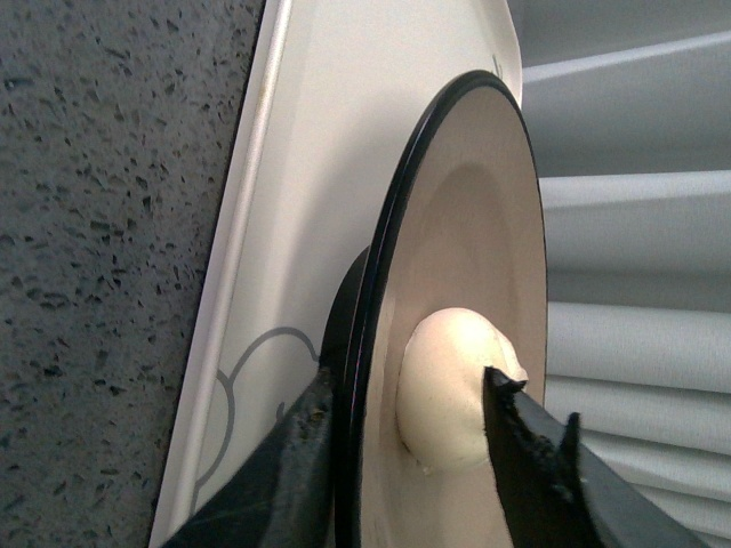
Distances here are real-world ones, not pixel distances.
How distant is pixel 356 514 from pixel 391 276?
4.5 centimetres

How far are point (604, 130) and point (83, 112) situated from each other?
429 mm

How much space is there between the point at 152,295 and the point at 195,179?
0.03m

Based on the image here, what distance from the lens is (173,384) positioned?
0.11 meters

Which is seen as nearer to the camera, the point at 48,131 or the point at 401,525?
the point at 48,131

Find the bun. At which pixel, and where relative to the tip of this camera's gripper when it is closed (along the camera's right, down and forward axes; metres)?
[440,401], offset (0.016, 0.016, 0.044)

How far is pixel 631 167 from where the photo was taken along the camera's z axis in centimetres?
39.0

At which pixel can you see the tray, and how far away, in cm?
(343, 137), 16.7 cm

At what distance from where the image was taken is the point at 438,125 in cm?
11.5

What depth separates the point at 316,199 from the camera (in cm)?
15.3

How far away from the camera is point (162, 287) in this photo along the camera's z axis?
0.11m

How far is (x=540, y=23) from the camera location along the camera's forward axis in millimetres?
491

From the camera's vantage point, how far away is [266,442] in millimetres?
73

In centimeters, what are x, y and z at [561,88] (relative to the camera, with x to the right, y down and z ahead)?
(17.6, -17.3, 40.8)

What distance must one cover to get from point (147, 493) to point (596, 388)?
332mm

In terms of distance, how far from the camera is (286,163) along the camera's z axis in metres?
0.14

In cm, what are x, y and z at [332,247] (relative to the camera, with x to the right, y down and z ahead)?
(-1.2, -1.2, 16.2)

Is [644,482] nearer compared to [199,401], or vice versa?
[199,401]

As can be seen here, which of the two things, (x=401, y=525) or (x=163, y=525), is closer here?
(x=163, y=525)
